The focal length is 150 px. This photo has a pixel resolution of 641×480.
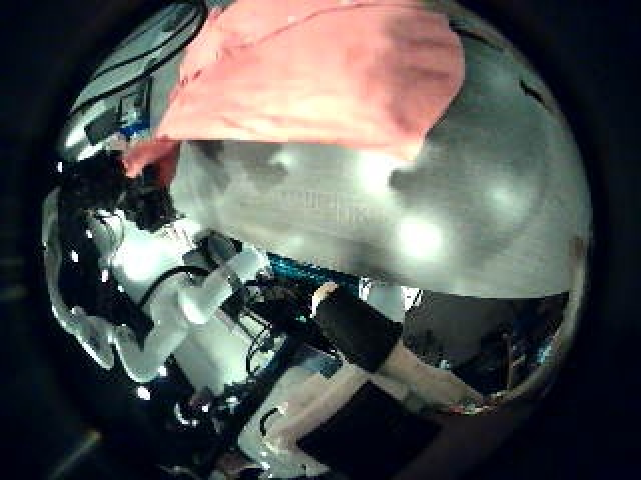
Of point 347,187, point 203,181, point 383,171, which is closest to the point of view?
point 383,171

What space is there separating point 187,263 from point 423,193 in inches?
74.56

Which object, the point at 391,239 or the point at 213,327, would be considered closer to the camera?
the point at 391,239

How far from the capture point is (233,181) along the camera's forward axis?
288 millimetres

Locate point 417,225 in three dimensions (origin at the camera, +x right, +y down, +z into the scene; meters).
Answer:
(0.125, -0.014, 0.162)

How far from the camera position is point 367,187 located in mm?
172

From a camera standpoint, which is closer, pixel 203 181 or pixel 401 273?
pixel 401 273

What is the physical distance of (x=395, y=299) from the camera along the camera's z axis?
0.933 ft

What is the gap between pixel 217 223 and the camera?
0.424 metres

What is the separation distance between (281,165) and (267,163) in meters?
0.030

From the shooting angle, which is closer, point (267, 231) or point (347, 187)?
point (347, 187)

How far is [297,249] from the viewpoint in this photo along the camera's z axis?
294mm

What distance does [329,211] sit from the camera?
0.708 ft

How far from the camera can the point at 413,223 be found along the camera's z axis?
163mm

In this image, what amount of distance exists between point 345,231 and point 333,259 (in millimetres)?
64

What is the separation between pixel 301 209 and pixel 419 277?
0.211 metres

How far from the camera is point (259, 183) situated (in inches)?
10.03

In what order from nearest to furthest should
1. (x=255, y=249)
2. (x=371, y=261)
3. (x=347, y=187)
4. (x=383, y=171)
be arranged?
(x=383, y=171) < (x=347, y=187) < (x=371, y=261) < (x=255, y=249)

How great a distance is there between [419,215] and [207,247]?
6.080 feet

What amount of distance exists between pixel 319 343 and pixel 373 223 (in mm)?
351

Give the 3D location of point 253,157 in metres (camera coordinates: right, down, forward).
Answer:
(-0.107, -0.137, 0.231)

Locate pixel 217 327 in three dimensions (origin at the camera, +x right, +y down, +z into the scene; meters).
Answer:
(-2.895, 2.694, 3.539)

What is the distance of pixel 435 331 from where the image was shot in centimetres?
115.0
